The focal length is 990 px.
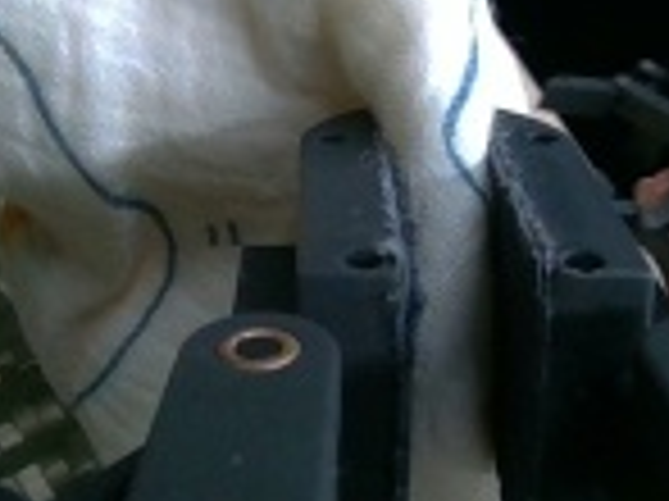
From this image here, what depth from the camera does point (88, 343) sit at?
136 millimetres

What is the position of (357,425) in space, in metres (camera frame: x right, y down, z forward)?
(0.002, 0.014, 0.083)

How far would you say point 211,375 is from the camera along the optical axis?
2.74 inches

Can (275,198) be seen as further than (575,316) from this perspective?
Yes

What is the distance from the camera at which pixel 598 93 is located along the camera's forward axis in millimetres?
564

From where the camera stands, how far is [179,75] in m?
0.109

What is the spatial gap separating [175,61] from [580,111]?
19.35 inches

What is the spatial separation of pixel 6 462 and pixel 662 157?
0.438 meters

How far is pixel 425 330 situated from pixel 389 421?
0.012 metres

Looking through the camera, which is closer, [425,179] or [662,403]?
[662,403]

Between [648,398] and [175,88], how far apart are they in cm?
6.3

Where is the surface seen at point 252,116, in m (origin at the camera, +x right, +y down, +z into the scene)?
(-0.009, -0.015, 0.110)

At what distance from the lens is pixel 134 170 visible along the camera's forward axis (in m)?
0.115

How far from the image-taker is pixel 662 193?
0.520 m

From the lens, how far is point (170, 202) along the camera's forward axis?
0.119 m

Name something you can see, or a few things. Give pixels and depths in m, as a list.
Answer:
- fabric (175, 43): 0.108 m

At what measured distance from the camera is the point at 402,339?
83mm
